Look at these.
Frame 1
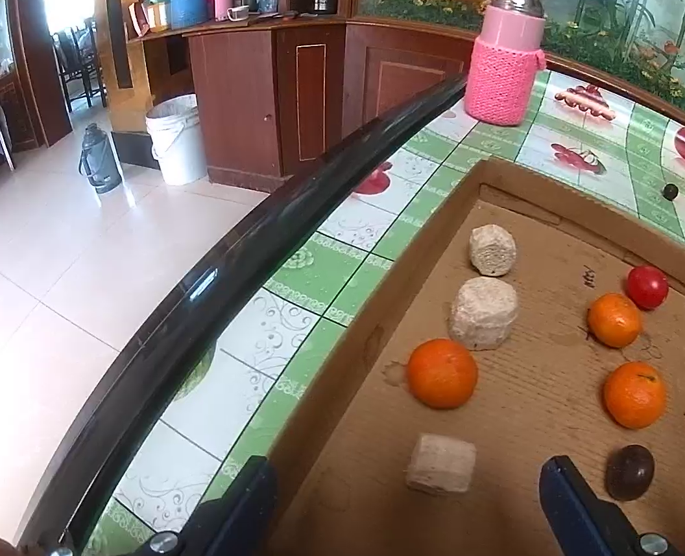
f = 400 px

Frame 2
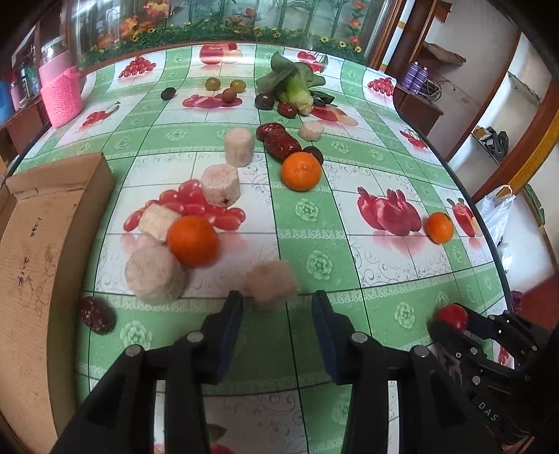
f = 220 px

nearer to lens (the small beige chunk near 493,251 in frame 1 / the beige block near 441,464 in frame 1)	beige block
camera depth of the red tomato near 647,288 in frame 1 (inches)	8.0
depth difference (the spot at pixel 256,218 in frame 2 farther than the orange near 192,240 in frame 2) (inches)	1.8
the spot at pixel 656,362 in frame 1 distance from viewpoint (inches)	7.3
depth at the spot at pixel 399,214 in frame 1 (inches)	11.1
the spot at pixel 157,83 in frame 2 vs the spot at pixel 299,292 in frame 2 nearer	spot at pixel 299,292 in frame 2
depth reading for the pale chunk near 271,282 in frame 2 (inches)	4.7
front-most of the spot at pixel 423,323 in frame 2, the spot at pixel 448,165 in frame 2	spot at pixel 423,323 in frame 2
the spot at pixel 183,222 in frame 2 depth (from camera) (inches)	4.5
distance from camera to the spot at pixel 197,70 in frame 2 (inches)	12.1
